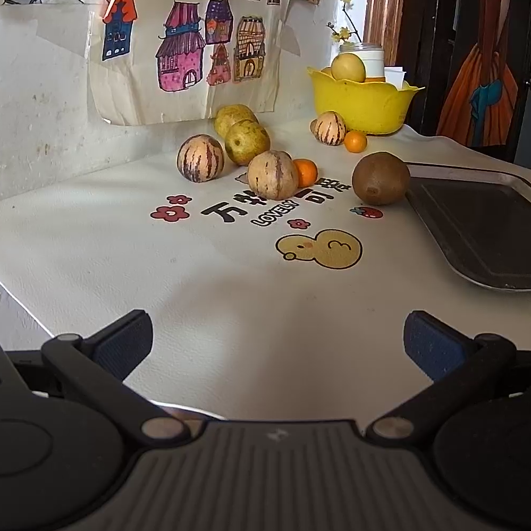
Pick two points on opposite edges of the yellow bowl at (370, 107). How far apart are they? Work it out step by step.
Real size ≈ 16.5 cm
Endpoints: (314, 97), (407, 111)
Size in the image = √((407 - 314)² + (111 - 97)²) = 94 px
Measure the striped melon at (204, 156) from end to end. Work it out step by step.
Real size ≈ 4.8 cm
Endpoints: (177, 167), (222, 149)
Size in the image = √((222 - 177)² + (167 - 149)²) = 48 px
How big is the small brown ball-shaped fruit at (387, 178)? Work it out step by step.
Real size ≈ 5.8 cm
Endpoints: (352, 178), (410, 178)
Size in the image = 410 - 352 = 58 px
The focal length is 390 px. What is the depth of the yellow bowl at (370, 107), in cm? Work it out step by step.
Distance = focal length × real size / size in the image = 390 × 16.5 / 94 = 68.5 cm
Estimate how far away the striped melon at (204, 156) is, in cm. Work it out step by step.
Distance = focal length × real size / size in the image = 390 × 4.8 / 48 = 39.0 cm
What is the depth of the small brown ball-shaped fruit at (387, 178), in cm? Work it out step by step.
Distance = focal length × real size / size in the image = 390 × 5.8 / 58 = 39.0 cm
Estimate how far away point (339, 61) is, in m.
0.59
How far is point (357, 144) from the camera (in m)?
0.55
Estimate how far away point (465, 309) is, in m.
0.23
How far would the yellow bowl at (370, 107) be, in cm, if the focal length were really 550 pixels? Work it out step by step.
Distance = focal length × real size / size in the image = 550 × 16.5 / 94 = 96.5 cm
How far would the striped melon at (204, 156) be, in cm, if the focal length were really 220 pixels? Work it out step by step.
Distance = focal length × real size / size in the image = 220 × 4.8 / 48 = 22.0 cm
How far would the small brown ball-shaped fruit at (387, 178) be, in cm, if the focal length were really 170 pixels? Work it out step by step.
Distance = focal length × real size / size in the image = 170 × 5.8 / 58 = 17.0 cm
